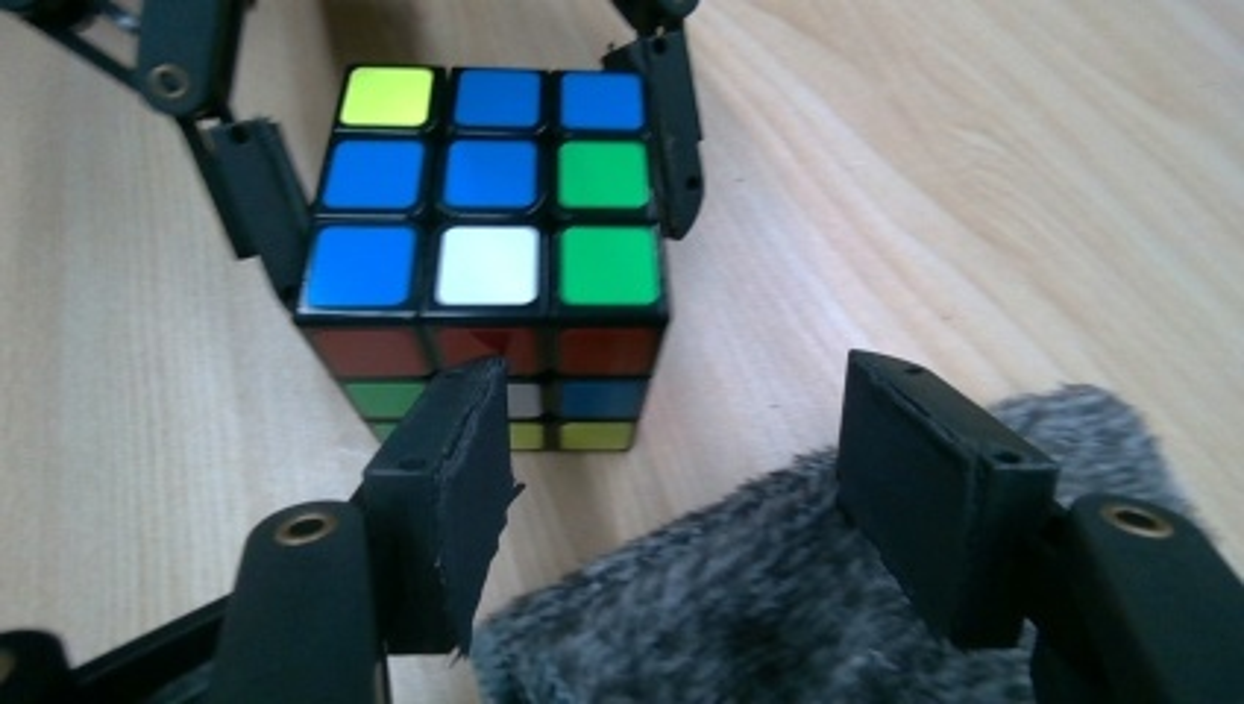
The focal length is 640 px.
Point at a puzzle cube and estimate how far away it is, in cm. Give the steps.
Position in the image: (491, 256)
Edges: (311, 251), (660, 262)
Size in the image = sqrt((660 - 311)^2 + (262 - 251)^2) = 349 px
Physical size ≈ 4.5 cm
Depth = focal length * physical size / size in the image = 640 * 4.5 / 349 = 8.3 cm
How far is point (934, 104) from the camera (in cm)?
20.9
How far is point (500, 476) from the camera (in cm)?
8.5
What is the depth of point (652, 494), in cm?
14.1
